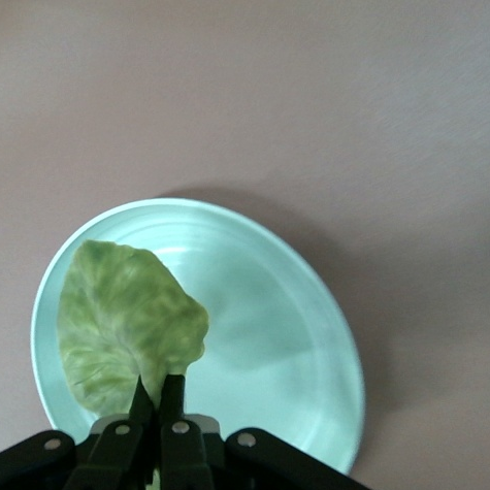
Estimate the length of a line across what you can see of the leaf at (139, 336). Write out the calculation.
Actual size ≈ 5.9 cm
Endpoints: (57, 318), (203, 351)
Size in pixels = √((203 - 57)² + (351 - 318)²) = 150 px
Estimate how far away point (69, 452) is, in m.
0.108
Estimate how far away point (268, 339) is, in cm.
21.6
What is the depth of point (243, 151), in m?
0.217
